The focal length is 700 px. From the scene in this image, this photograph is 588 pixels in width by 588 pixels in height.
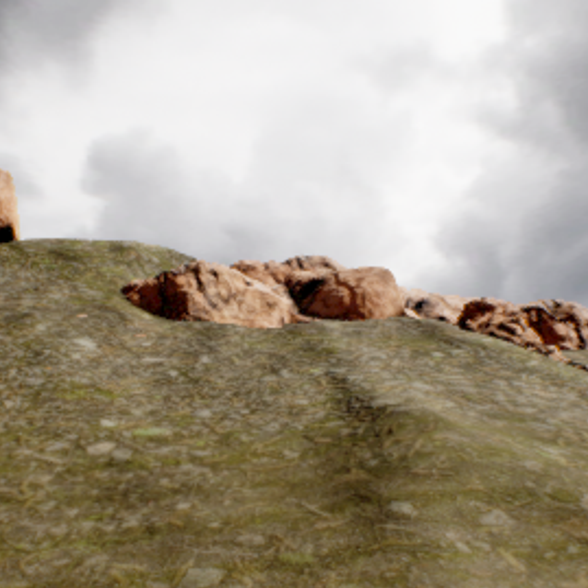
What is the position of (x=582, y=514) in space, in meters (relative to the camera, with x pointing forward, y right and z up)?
(20.45, 8.52, -6.66)

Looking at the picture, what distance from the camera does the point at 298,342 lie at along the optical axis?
4976 centimetres

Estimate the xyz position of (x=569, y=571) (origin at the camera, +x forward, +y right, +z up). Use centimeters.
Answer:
(1733, 696, -713)

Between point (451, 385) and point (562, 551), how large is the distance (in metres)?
19.1

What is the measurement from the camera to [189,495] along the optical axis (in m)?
24.1

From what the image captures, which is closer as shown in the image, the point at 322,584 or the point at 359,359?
the point at 322,584

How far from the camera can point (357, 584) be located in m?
16.5

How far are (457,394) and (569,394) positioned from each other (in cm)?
743

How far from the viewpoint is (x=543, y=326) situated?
57.8 m

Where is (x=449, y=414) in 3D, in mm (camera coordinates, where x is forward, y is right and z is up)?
(29955, 6628, -5363)

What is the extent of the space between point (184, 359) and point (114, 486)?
2026cm

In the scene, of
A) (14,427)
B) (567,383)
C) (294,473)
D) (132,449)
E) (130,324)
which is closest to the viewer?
(294,473)

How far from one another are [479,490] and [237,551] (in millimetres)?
8000

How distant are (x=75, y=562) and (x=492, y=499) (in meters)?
12.8

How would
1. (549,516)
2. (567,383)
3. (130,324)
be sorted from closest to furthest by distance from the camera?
(549,516), (567,383), (130,324)

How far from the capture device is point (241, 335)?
52857 millimetres

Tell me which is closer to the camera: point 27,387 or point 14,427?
point 14,427

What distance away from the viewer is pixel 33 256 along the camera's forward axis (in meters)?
73.0

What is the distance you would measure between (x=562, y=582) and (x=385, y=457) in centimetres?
930

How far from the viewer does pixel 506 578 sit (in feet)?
55.3

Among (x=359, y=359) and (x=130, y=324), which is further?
(x=130, y=324)

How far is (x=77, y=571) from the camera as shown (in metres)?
19.0

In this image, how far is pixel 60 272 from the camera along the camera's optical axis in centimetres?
7075
